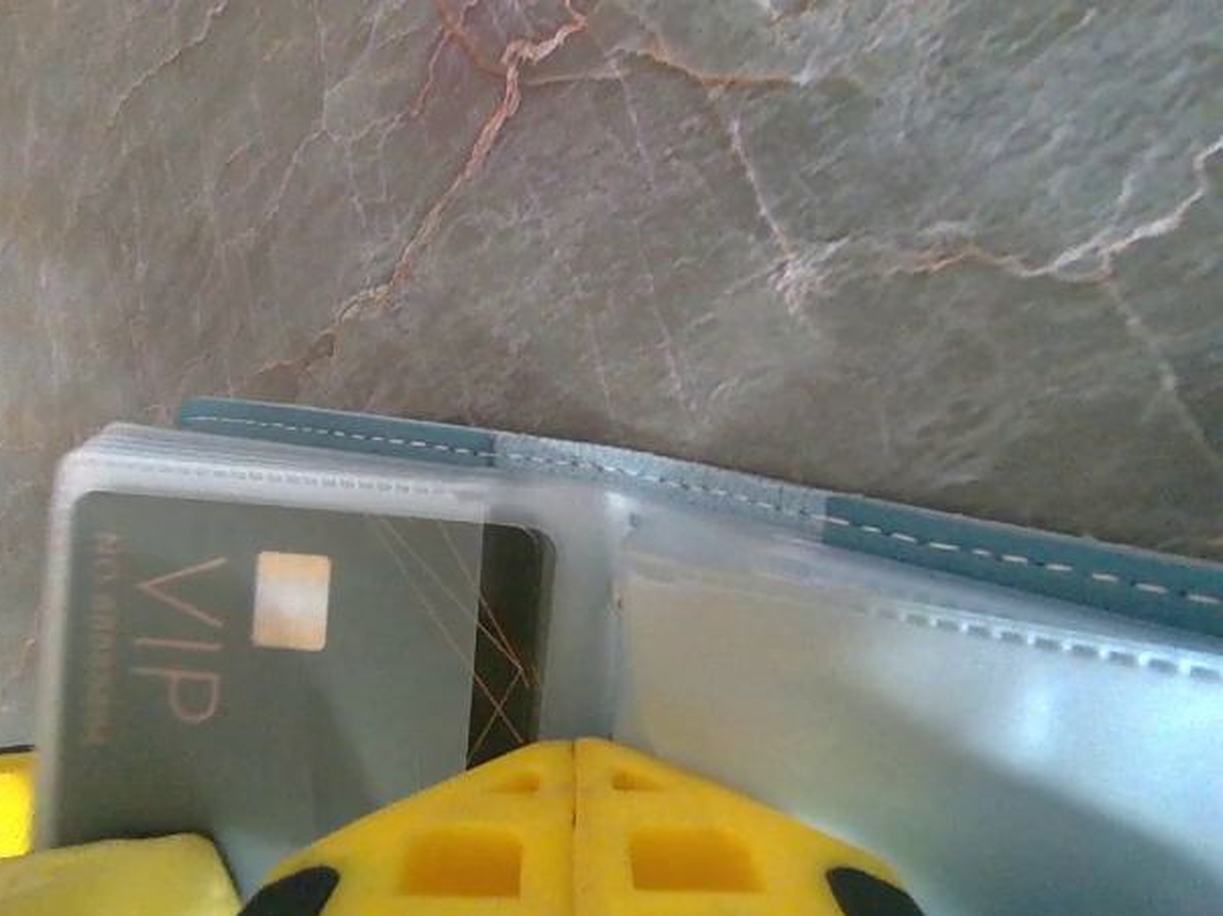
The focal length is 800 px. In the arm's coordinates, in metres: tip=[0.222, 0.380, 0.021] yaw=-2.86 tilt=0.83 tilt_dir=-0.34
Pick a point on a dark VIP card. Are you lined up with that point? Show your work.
Dark VIP card: pixel (283, 670)
Going straight down, the gripper lands at: (616, 766)
Error right in the picture ~ -0.022 m
Error up in the picture ~ 0.014 m
Picture right, in the arm's axes = (cos(yaw), sin(yaw)) = (cos(-2.86), sin(-2.86)) = (-0.961, -0.278)
Picture up, in the arm's axes = (-sin(yaw), cos(yaw)) = (0.278, -0.961)
Move = error right * picture right + error up * picture up = -0.022 * (-0.961, -0.278) + 0.014 * (0.278, -0.961) = (0.025, -0.007) m
Target = tip + move = (0.222, 0.380) + (0.025, -0.007) = (0.247, 0.373) m
Length of the move = sqrt(0.025**2 + (-0.007)**2) = 0.026 m
Lined up (within 0.02 m)? 0.026 >= 0.02, so no
